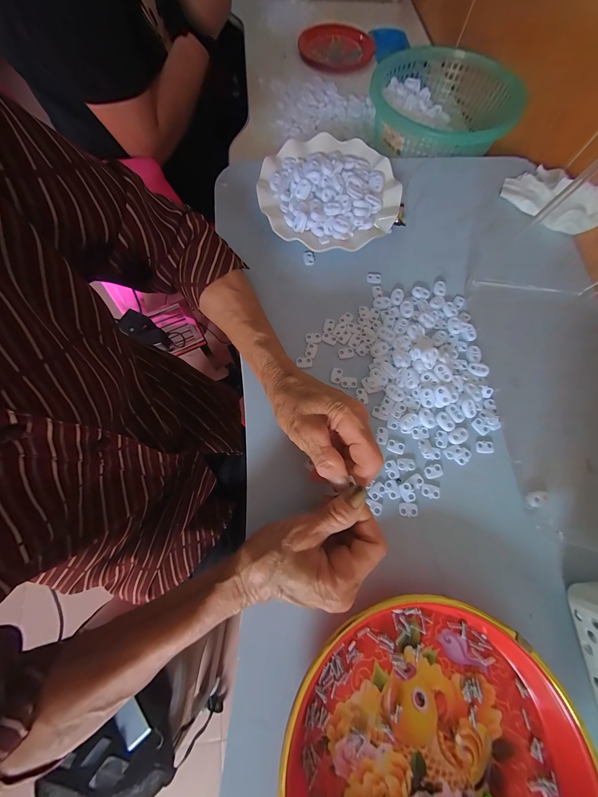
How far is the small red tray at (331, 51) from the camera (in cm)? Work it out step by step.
Edge pixels: (297, 48), (374, 48)
Real size ≈ 17.7 cm
Apparent size = 374 − 297 = 77 px
Focal length ≈ 260 px
Distance from the camera = focal length × real size ÷ apparent size = 260 × 17.7 ÷ 77 = 59.8 cm
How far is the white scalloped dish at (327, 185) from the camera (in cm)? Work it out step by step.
Edge pixels: (256, 191), (402, 191)
Real size ≈ 19.6 cm
Apparent size = 402 − 256 = 146 px
Distance from the camera = focal length × real size ÷ apparent size = 260 × 19.6 ÷ 146 = 34.9 cm
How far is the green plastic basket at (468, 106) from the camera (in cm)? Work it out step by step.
Edge pixels: (370, 99), (526, 99)
Real size ≈ 26.7 cm
Apparent size = 526 − 370 = 156 px
Distance from the camera = focal length × real size ÷ apparent size = 260 × 26.7 ÷ 156 = 44.5 cm
